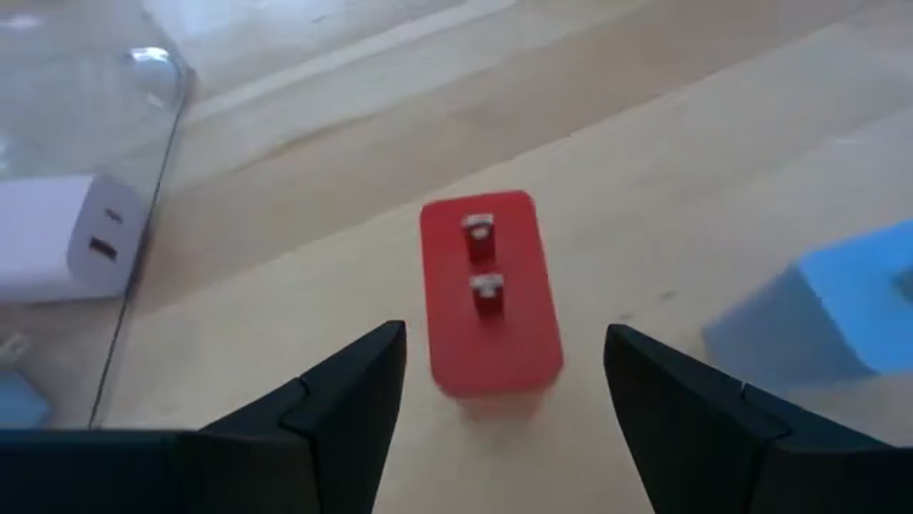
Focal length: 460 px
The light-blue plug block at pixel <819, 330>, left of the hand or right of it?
right
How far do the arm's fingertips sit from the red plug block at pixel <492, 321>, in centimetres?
1.3
